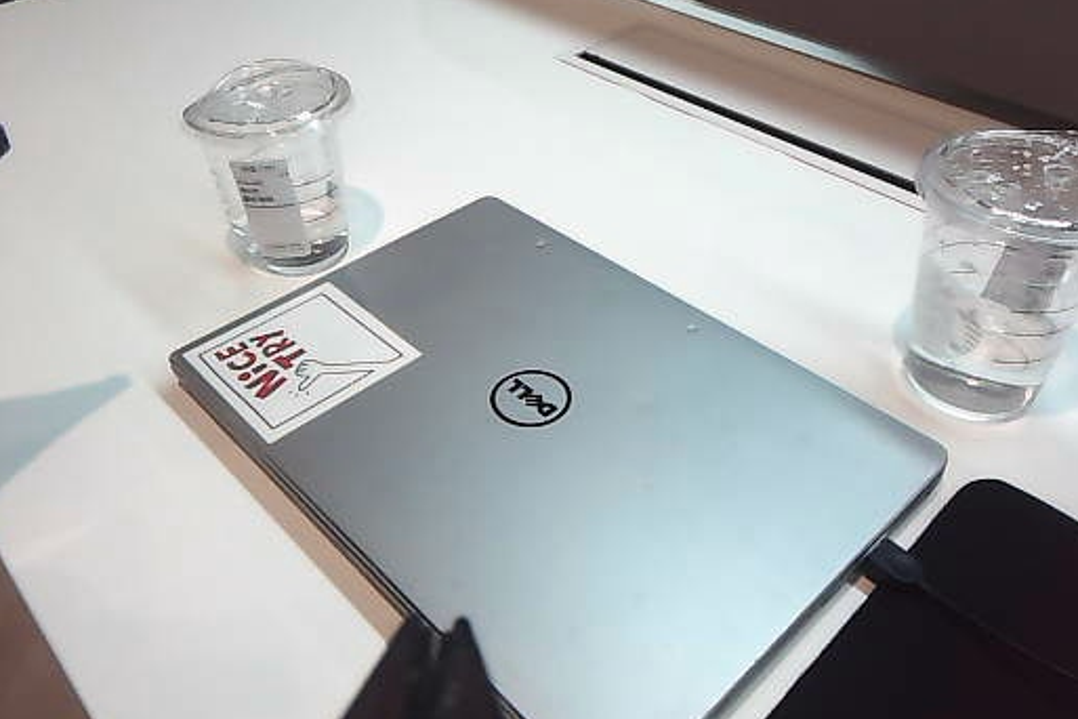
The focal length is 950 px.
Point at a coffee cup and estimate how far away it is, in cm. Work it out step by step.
Location: (278, 165)
Edges: (264, 267), (267, 59)
Size in the image = sqrt((267 - 264)**2 + (267 - 59)**2) = 208 px
True size ~ 12.5 cm
Depth = focal length * true size / size in the image = 950 * 12.5 / 208 = 57.1 cm
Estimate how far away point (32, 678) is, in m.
0.380
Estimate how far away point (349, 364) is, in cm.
49.6
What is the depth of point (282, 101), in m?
0.543
